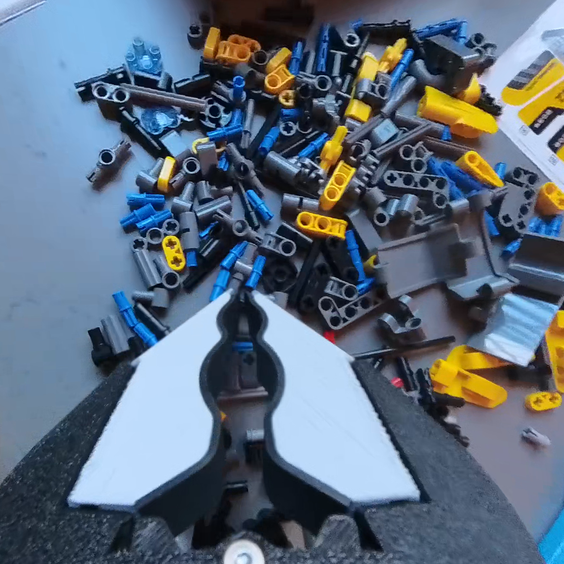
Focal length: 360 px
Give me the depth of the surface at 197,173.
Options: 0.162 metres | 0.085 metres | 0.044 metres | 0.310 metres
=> 0.162 metres
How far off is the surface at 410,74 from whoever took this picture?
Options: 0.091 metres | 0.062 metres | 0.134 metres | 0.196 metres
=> 0.196 metres
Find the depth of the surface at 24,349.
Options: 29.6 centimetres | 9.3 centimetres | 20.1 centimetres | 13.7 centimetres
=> 13.7 centimetres
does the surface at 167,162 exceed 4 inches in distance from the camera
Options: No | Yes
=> Yes
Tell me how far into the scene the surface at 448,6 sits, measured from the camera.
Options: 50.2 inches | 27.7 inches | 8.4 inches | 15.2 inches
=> 8.4 inches
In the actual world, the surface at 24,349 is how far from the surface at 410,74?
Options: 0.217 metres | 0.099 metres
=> 0.217 metres
